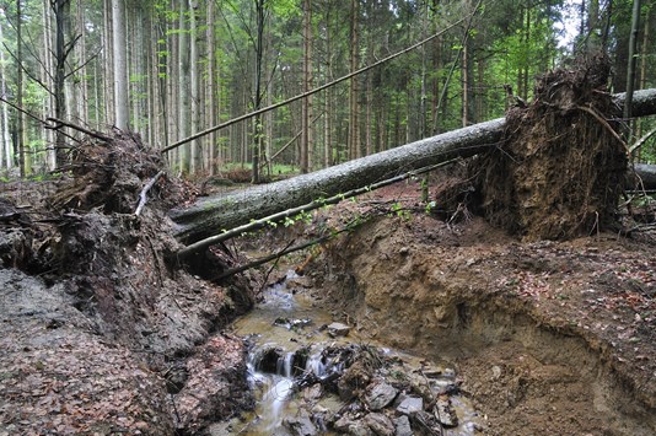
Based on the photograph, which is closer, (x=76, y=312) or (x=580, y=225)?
(x=76, y=312)

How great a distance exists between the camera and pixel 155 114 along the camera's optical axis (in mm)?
26814

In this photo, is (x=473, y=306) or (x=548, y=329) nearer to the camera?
(x=548, y=329)

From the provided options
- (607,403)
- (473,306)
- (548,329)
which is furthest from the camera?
(473,306)

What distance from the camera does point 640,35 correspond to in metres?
14.4

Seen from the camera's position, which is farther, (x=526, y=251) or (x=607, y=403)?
(x=526, y=251)

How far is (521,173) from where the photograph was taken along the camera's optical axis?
22.4ft

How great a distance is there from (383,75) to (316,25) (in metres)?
4.09

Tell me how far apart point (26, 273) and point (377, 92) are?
18820 mm

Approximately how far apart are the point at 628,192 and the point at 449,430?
6011 mm

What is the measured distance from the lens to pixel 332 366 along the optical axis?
591 centimetres

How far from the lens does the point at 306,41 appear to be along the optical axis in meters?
13.7

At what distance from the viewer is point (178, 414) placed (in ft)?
14.3

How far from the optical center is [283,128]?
38.4 m

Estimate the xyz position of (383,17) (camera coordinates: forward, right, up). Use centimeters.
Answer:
(1828, 265, 940)

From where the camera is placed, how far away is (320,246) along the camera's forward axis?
8993 mm

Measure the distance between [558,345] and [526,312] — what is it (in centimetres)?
55

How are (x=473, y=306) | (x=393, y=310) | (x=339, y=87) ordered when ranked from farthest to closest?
(x=339, y=87), (x=393, y=310), (x=473, y=306)

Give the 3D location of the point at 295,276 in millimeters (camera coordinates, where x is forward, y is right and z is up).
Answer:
(10063, -836, -1539)

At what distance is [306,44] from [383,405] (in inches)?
487

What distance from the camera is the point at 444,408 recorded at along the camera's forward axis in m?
4.86

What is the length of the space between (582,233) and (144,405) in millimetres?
6559

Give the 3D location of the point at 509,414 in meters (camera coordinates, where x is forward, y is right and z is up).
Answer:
(4.58, 2.21, -2.39)
